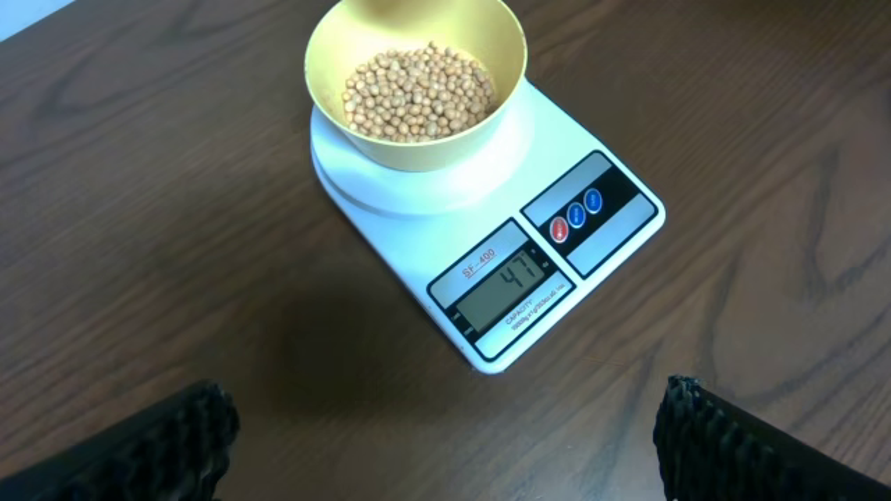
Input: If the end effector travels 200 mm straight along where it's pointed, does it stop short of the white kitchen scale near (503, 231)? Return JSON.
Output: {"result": false}
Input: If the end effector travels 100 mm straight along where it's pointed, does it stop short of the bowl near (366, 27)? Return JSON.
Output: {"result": true}
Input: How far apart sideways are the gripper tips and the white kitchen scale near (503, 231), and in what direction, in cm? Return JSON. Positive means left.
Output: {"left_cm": -3.2}
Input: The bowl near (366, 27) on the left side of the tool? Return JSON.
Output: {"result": true}
